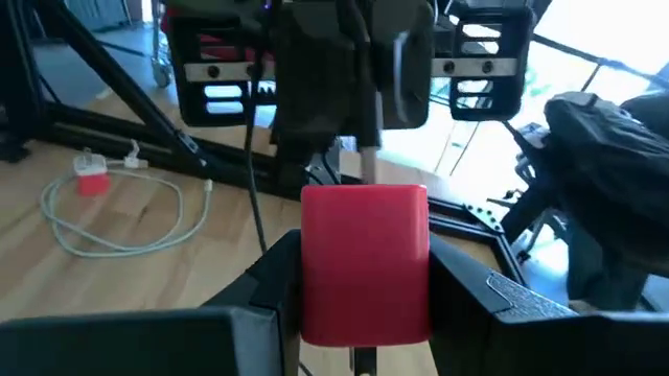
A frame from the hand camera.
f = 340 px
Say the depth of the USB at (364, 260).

8.4 centimetres

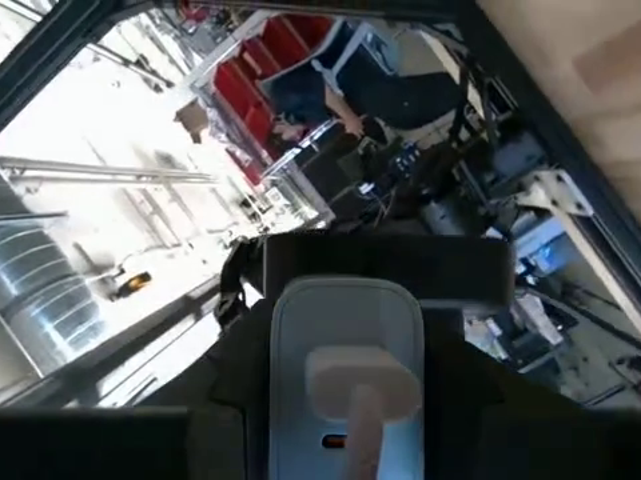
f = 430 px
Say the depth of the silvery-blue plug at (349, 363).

7.8 centimetres

